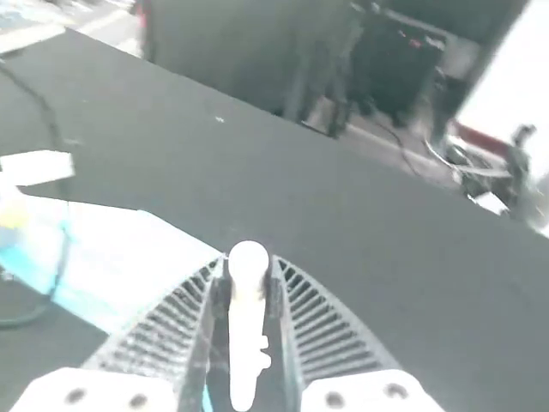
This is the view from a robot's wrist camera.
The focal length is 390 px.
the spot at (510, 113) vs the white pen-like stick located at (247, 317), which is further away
The spot at (510, 113)
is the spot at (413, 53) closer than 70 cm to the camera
No
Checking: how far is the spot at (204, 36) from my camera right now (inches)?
33.7 in
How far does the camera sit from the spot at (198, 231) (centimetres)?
41.8 cm
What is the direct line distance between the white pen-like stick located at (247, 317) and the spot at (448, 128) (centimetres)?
180.1 cm
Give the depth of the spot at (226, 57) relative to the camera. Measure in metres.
0.877 m
